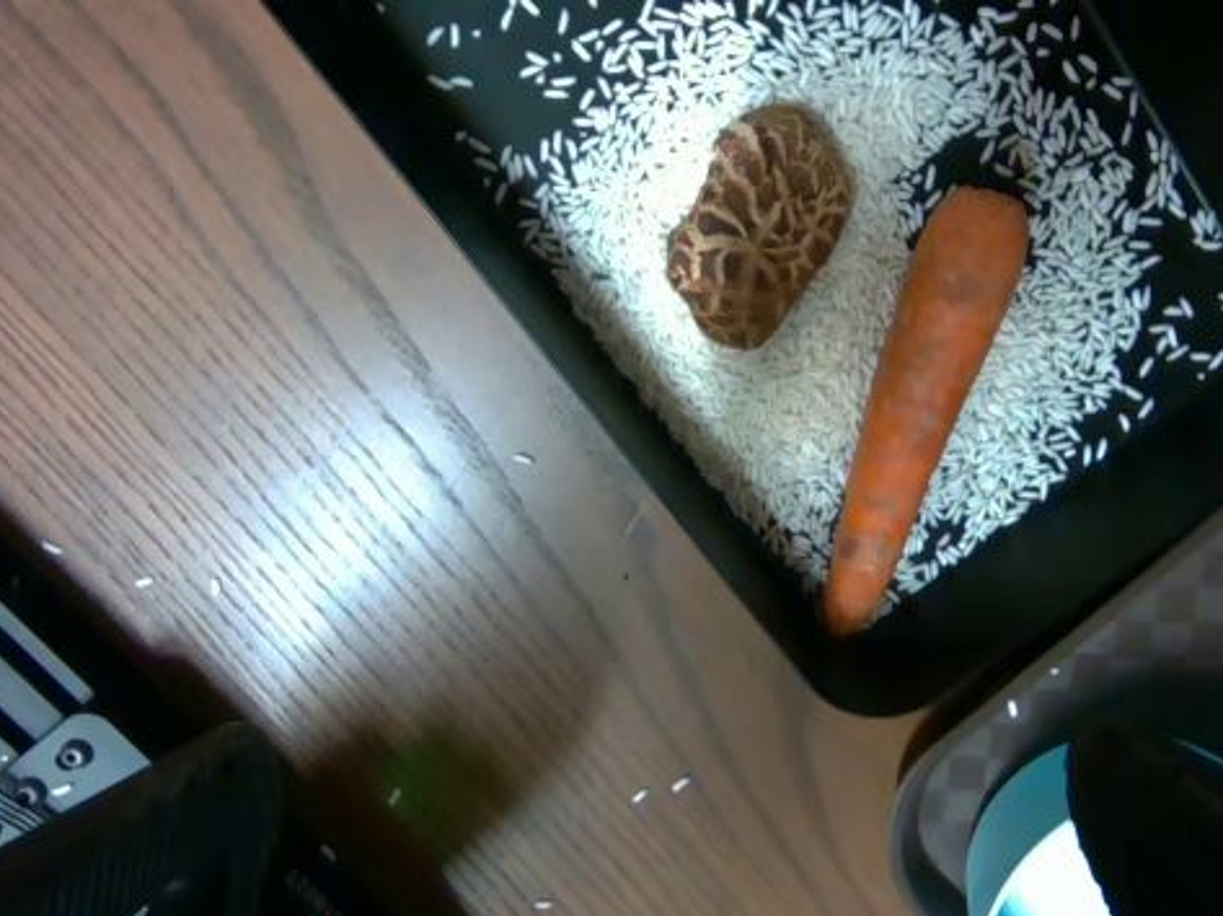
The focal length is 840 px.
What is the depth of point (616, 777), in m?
0.28
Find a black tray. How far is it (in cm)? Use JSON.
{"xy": [1007, 604], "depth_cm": 24.9}
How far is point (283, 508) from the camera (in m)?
0.26
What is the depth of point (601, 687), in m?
0.28
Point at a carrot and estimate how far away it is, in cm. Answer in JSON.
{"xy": [970, 247], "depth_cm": 21.6}
